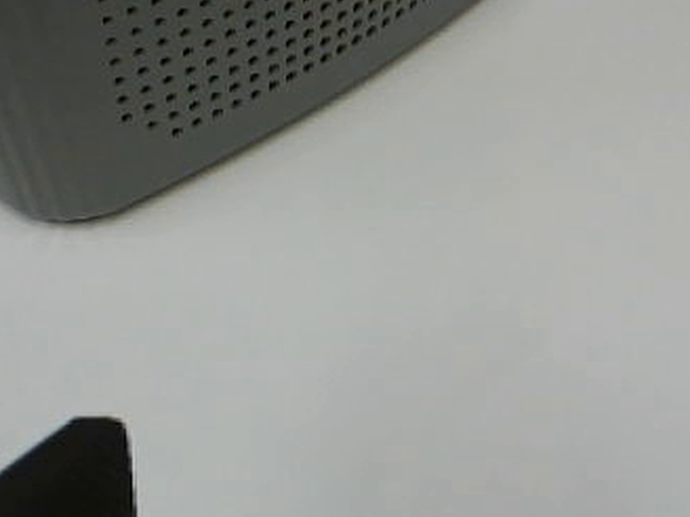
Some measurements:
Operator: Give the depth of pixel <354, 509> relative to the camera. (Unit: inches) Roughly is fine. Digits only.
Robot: 15
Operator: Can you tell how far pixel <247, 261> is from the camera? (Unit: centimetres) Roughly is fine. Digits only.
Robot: 47
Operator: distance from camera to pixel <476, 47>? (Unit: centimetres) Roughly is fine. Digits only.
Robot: 56
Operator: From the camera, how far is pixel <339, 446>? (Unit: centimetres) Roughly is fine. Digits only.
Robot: 41
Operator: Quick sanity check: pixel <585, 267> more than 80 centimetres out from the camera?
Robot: No
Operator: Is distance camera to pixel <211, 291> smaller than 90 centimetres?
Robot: Yes
